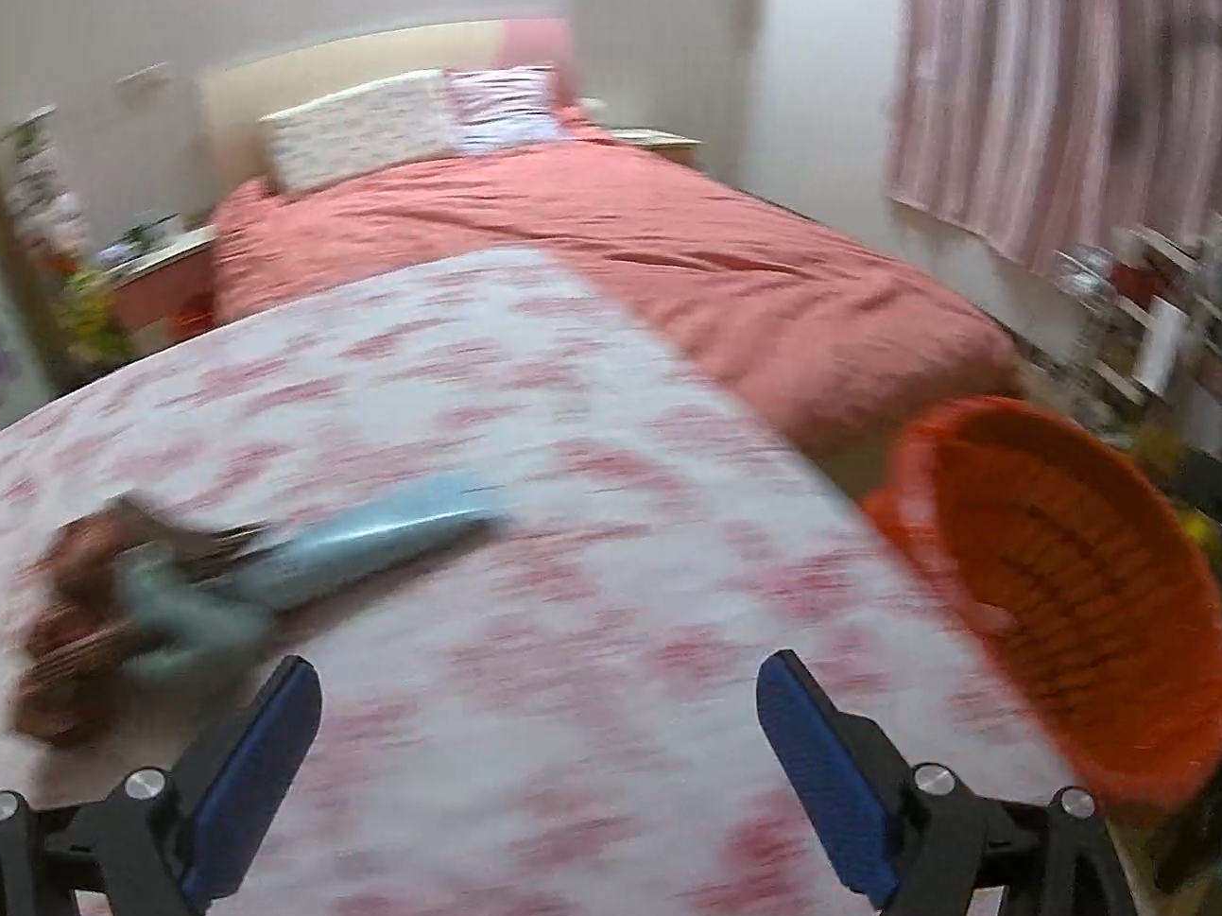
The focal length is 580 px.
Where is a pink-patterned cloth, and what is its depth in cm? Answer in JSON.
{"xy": [542, 880], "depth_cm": 12.5}
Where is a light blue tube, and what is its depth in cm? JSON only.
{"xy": [431, 513], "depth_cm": 20.4}
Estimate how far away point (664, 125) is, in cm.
227.8
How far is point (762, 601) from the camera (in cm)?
18.2
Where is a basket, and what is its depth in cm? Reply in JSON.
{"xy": [982, 458], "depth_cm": 28.5}
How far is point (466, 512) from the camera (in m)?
0.209
